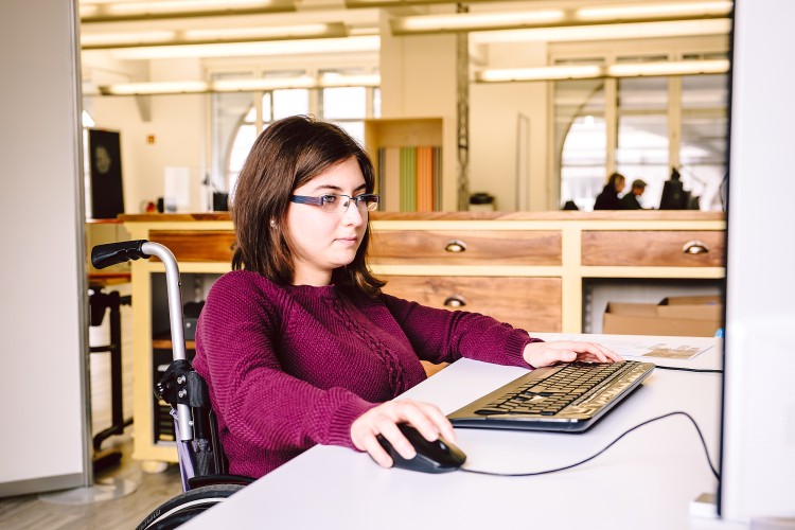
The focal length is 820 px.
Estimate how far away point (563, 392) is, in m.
1.06
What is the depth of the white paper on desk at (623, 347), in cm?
170.0
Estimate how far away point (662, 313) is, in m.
2.46
